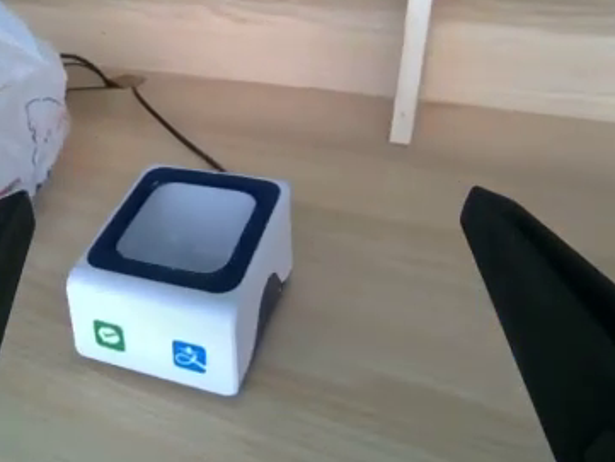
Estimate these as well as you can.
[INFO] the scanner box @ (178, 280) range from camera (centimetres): 27.3
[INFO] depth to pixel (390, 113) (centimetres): 57.6
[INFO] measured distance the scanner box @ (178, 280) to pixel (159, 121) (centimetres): 33.2
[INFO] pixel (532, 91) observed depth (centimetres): 56.5
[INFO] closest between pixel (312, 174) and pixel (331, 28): pixel (312, 174)
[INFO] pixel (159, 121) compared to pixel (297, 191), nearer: pixel (297, 191)
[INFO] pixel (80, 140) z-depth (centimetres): 52.5
